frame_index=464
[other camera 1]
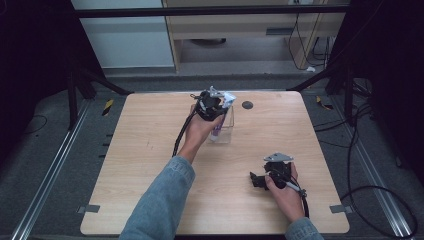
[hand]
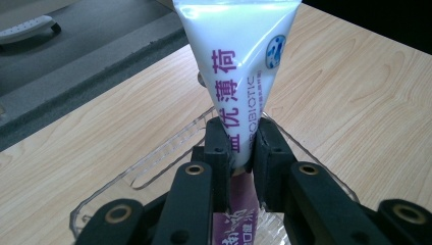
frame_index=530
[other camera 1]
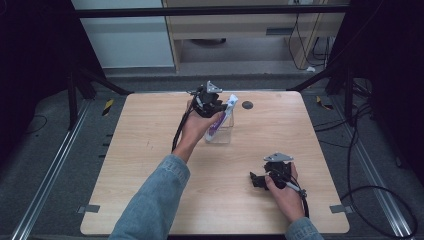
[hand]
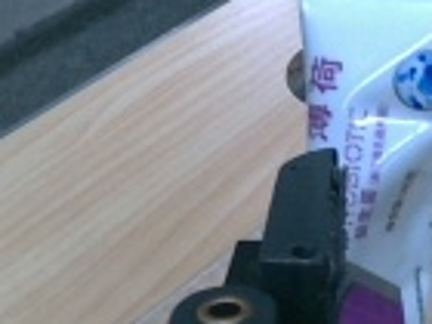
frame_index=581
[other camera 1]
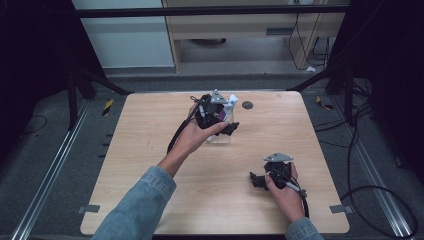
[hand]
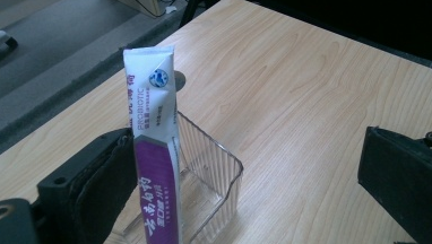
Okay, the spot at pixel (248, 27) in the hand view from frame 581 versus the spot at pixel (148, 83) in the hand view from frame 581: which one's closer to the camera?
spot at pixel (148, 83) in the hand view from frame 581
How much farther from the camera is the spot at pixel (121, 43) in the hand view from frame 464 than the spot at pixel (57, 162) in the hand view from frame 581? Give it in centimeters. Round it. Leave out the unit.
104
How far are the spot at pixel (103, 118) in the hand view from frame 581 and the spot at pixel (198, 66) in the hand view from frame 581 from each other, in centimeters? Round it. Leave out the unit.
16
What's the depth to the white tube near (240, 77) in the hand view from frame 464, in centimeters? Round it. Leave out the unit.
8
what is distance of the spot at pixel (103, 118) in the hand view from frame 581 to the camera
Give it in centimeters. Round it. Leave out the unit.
34
